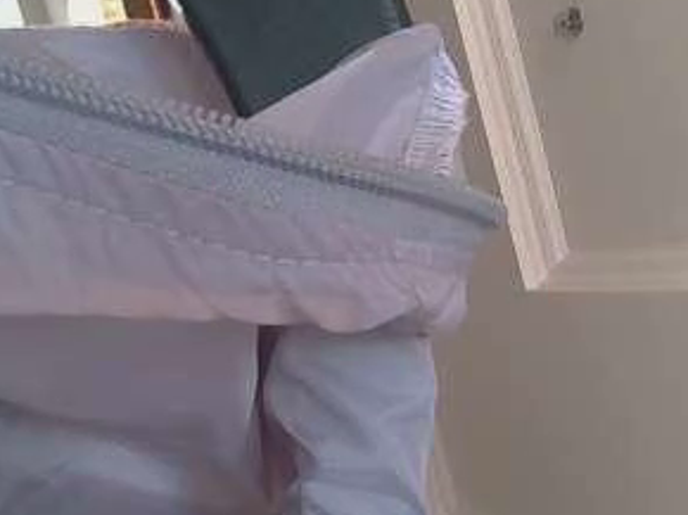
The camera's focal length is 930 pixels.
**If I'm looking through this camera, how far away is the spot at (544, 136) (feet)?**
Roughly 9.6 ft.

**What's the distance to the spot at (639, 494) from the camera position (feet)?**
Roughly 9.0 ft.

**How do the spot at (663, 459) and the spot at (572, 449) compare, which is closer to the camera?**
Closer: the spot at (663, 459)

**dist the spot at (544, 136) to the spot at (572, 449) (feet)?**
About 3.3 ft apart.

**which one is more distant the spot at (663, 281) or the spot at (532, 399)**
the spot at (532, 399)

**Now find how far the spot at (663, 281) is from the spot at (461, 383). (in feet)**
I get 4.1 ft.

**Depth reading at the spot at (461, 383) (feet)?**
It's 11.8 ft away.

